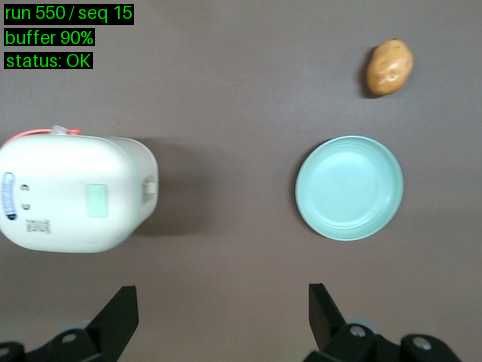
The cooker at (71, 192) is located 30.7 cm from the end effector's fingertips.
